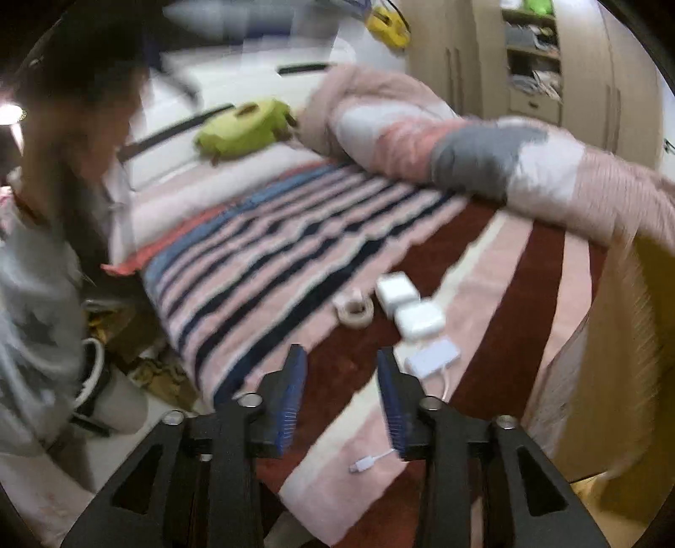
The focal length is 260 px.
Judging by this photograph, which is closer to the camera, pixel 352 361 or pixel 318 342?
pixel 352 361

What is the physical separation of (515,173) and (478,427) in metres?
0.509

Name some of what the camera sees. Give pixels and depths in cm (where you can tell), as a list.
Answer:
- white adapter (433,357): 23.3 cm
- tape roll (355,311): 30.7 cm
- person (47,253)
- green plush (245,127): 65.5 cm

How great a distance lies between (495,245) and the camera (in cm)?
35.3

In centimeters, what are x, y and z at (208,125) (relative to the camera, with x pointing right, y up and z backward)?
(-46.6, 58.9, -72.4)

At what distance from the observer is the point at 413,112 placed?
64.6 cm

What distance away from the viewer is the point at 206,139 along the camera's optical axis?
72.2 cm

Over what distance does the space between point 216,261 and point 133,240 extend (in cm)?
27.2

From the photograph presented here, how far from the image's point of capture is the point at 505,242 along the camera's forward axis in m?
0.359

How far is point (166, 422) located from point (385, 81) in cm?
107.5

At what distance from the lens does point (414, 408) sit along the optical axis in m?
0.074

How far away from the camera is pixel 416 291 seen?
0.948 ft

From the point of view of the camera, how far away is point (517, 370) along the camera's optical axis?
8.13 inches

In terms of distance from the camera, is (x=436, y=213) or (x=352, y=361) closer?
(x=352, y=361)

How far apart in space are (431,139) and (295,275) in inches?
17.27

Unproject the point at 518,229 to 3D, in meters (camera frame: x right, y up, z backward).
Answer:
(0.337, 0.109, -0.388)

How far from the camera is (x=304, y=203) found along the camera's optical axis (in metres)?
0.555

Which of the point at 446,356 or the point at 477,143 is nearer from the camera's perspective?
the point at 446,356
